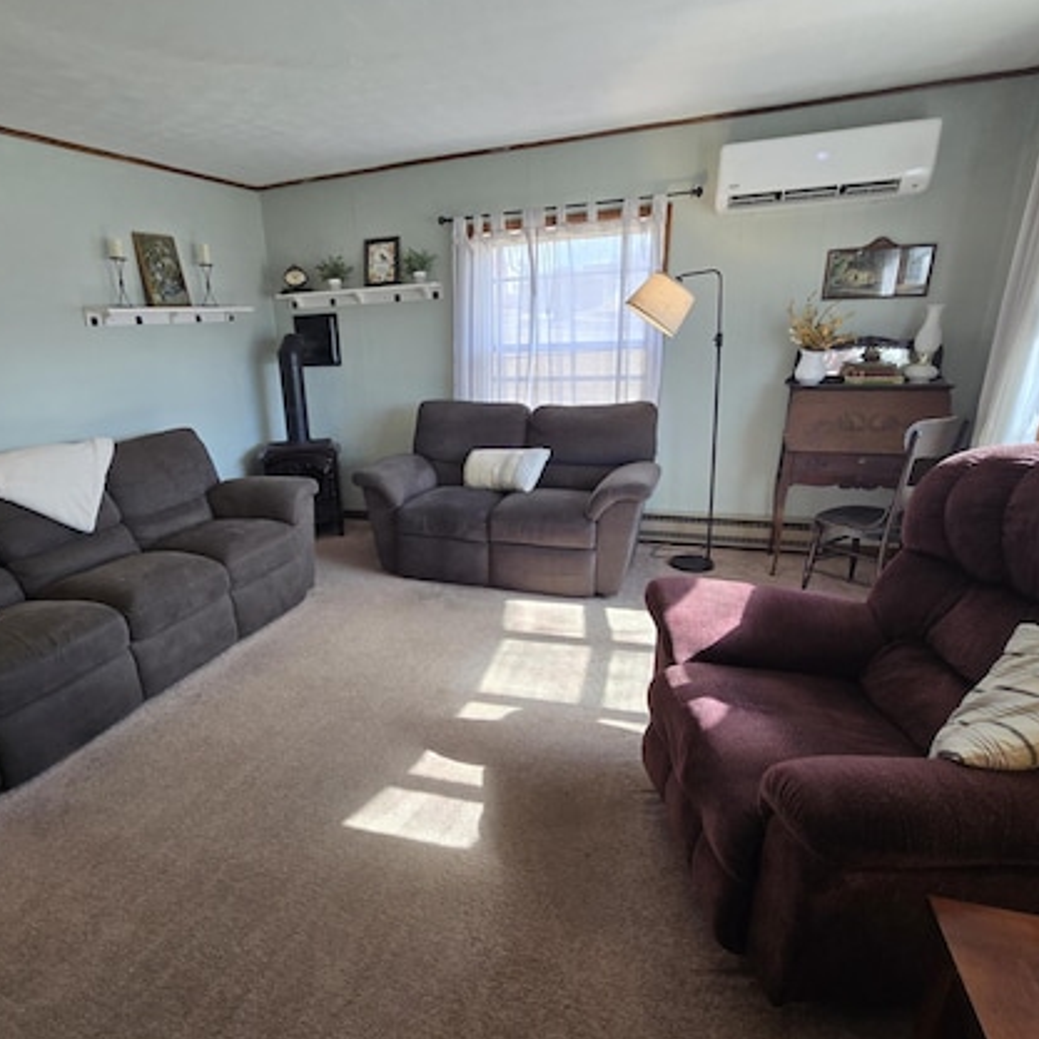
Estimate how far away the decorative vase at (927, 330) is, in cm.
326.2
